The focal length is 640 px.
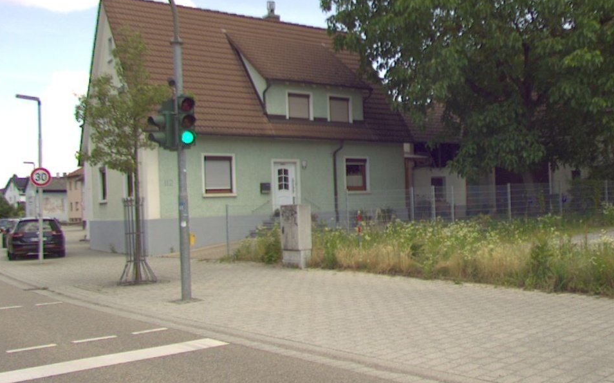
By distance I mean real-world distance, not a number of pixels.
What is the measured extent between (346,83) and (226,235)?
7.97 m

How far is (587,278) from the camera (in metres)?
9.92

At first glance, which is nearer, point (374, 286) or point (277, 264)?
point (374, 286)

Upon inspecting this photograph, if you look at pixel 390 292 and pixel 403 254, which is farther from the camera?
pixel 403 254

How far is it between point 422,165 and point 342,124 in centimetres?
885

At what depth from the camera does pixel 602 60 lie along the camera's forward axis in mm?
19341

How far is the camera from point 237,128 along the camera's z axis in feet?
78.8

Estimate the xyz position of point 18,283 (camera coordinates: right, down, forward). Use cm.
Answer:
(-661, 209, 1585)

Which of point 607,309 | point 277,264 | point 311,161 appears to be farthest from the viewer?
point 311,161

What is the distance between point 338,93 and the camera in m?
26.8

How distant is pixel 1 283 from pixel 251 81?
13.0 m

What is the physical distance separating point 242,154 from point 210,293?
13.1m

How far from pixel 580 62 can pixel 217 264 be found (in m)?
12.5

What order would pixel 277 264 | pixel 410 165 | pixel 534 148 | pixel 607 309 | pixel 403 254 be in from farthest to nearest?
pixel 410 165, pixel 534 148, pixel 277 264, pixel 403 254, pixel 607 309

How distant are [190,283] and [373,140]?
14.6 metres

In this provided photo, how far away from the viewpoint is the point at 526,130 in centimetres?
2205

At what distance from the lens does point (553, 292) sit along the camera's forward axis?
10.0 meters

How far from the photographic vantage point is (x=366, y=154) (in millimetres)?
27477

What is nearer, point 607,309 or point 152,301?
point 607,309

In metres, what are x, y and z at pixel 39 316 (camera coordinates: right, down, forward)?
(-3.93, 1.81, 10.11)

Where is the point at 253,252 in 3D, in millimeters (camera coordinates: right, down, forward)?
(-1474, 1711, 18821)

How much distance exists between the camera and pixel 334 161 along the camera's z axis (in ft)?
87.1

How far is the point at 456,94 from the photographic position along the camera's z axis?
23.8 metres
